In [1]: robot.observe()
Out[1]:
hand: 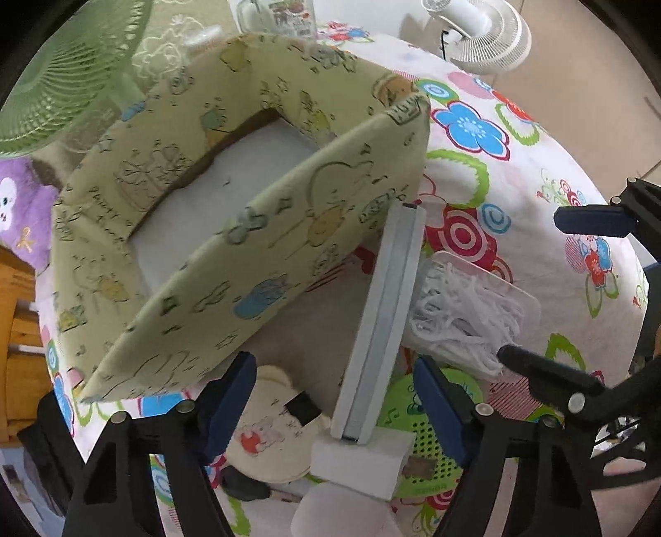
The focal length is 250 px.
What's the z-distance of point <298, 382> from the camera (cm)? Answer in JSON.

{"answer_cm": 14.8}

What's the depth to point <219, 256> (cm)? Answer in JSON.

{"answer_cm": 6.6}

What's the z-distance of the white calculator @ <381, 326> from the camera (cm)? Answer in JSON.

{"answer_cm": 11.2}

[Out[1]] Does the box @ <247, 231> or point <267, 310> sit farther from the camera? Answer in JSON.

{"answer": "point <267, 310>"}

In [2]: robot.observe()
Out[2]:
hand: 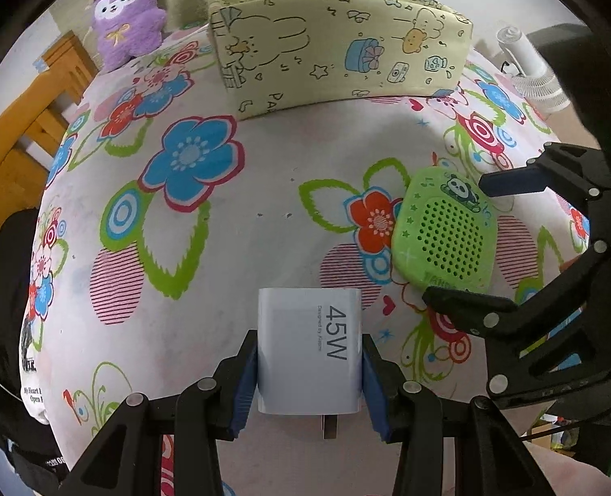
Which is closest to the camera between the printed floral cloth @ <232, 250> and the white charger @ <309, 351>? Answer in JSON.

{"answer": "white charger"}

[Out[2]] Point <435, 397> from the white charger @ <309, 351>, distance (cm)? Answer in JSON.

{"answer_cm": 5.2}

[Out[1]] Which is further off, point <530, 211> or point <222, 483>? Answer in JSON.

{"answer": "point <530, 211>"}

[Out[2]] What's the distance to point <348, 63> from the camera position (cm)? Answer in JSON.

{"answer_cm": 14.1}

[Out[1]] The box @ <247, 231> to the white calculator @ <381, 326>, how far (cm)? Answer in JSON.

{"answer_cm": 7.2}

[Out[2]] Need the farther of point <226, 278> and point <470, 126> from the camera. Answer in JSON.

{"answer": "point <470, 126>"}

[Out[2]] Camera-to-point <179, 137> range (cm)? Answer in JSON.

{"answer_cm": 16.9}

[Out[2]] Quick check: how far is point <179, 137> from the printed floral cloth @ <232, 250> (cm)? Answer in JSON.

{"answer_cm": 11.4}

